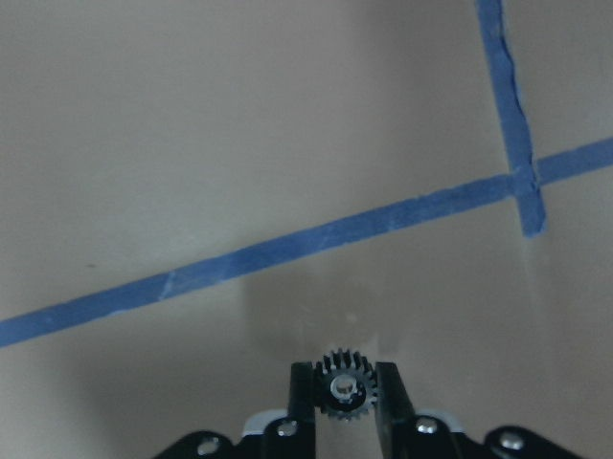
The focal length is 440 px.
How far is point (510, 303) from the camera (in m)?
0.17
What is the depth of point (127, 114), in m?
0.16
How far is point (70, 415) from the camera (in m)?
0.18
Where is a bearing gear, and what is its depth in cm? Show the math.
Location: (346, 375)
Edges: (319, 387), (375, 382)
Size in the image = sqrt((375 - 319)**2 + (387 - 382)**2) = 56 px
Physical size ~ 1.8 cm
Depth = focal length * physical size / size in the image = 440 * 1.8 / 56 = 14.1 cm
